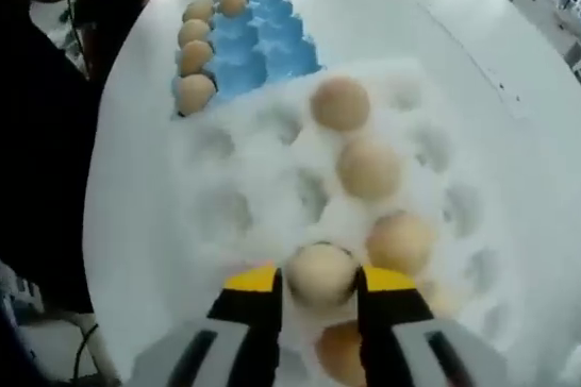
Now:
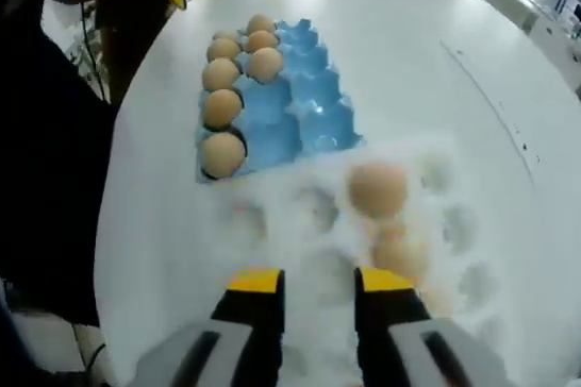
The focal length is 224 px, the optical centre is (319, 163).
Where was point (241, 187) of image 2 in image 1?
[210, 116]
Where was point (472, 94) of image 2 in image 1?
[443, 38]
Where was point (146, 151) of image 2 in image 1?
[128, 115]
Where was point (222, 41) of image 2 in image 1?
[197, 7]
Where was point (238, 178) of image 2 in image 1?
[208, 109]
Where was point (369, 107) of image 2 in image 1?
[336, 48]
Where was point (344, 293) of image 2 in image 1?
[312, 209]
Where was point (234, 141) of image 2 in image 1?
[205, 80]
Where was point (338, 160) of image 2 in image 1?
[301, 82]
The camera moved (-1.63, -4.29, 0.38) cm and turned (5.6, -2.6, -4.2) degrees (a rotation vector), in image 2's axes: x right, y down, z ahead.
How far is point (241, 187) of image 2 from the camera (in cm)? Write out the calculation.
In image 1: (210, 116)
Lens distortion: too large to triangulate
Depth by eye ~ 15.7 cm
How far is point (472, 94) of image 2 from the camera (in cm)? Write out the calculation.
In image 1: (443, 38)
Lens distortion: too large to triangulate
Depth by eye ~ 25.2 cm
